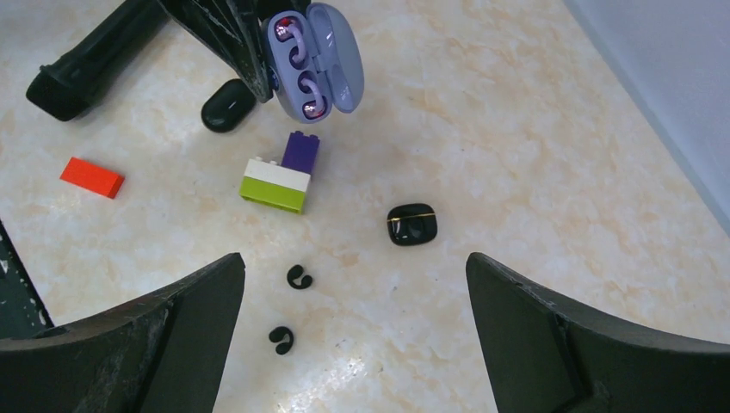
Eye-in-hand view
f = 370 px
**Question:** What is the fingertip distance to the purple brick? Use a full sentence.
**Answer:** Measured from the fingertips, the purple brick is 25.3 centimetres away.

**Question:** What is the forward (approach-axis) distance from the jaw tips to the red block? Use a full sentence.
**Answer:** Measured along the approach axis, the fingertips are short of the red block by 18.4 centimetres.

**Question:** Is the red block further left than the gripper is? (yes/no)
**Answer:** yes

